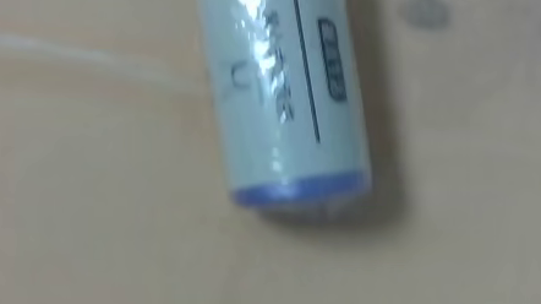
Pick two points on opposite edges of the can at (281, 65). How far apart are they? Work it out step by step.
True span ≈ 6.3 cm
Edges: (211, 76), (352, 54)
Apparent span = √((352 − 211)² + (76 − 54)²) = 143 px
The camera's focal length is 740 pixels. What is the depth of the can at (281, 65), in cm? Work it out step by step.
Distance = focal length × true span ÷ apparent span = 740 × 6.3 ÷ 143 = 32.6 cm
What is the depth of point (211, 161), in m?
0.378
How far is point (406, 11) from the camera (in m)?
0.374
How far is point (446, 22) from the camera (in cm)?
37.3
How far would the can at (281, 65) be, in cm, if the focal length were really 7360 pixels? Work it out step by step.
Distance = focal length × true span ÷ apparent span = 7360 × 6.3 ÷ 143 = 324.3 cm
